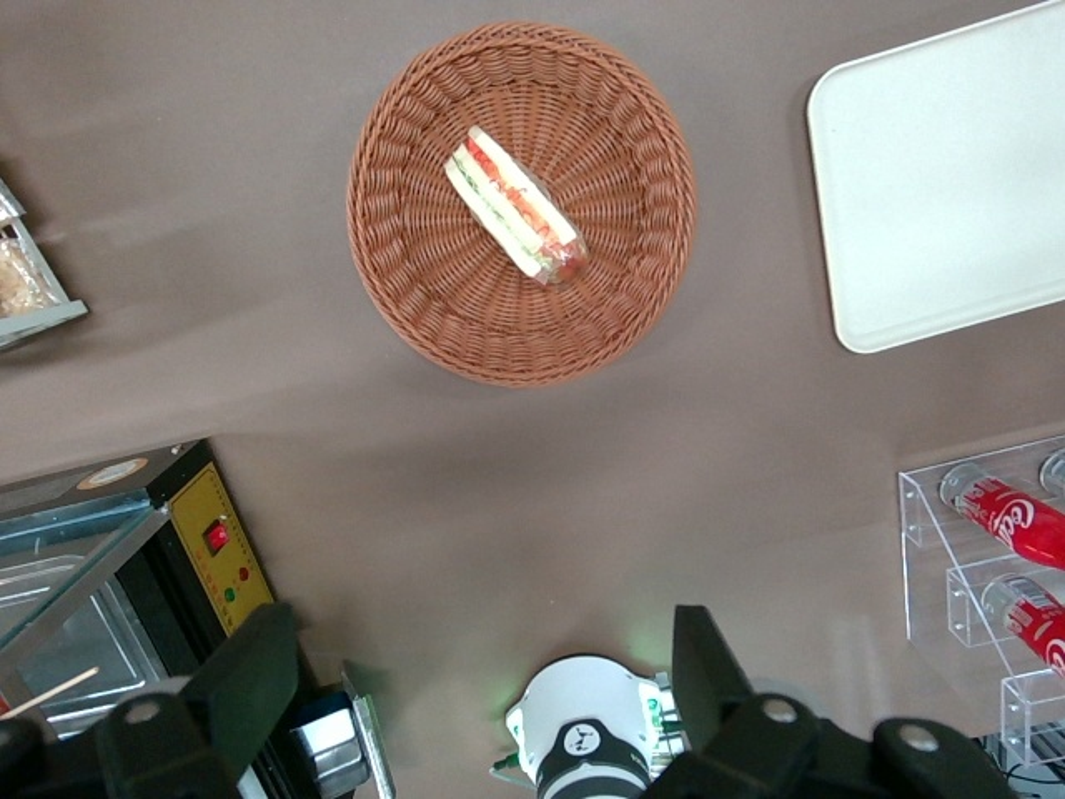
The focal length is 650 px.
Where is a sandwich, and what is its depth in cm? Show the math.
Location: (513, 203)
Endpoints: (486, 230), (539, 185)
Size in the image = sqrt((539 - 486)^2 + (230 - 185)^2) = 70 px
Real size ≈ 5.4 cm
Distance from the camera = focal length * real size / size in the image = 650 * 5.4 / 70 = 50.1 cm
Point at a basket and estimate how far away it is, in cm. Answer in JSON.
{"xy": [418, 292], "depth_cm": 59.5}
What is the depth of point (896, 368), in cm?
65.5
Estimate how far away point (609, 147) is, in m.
0.565
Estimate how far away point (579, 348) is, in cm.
59.6
